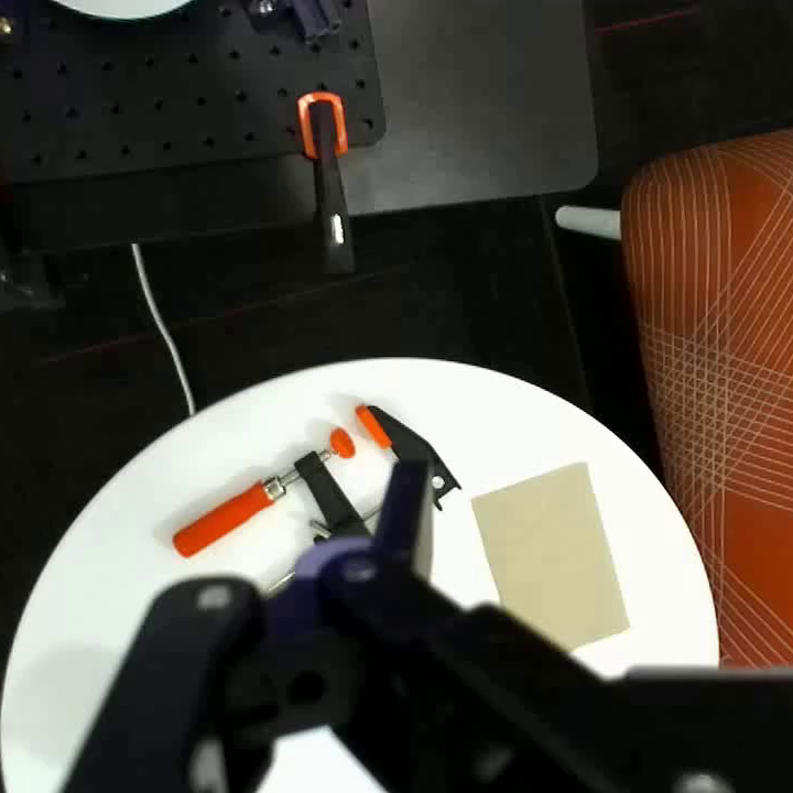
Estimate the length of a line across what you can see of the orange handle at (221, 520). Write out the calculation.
Real size ≈ 7.8 cm
Edge pixels: (177, 549), (266, 492)
Size in pixels = √((266 - 177)² + (549 - 492)²) = 106 px
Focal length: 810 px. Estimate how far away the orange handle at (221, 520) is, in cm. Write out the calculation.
Depth = focal length · real size / size in pixels = 810 · 7.8 / 106 = 59.6 cm
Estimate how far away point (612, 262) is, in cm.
143.5
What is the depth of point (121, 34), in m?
0.491
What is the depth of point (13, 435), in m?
1.231
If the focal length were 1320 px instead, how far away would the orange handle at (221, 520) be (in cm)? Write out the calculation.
Depth = focal length · real size / size in pixels = 1320 · 7.8 / 106 = 97.1 cm
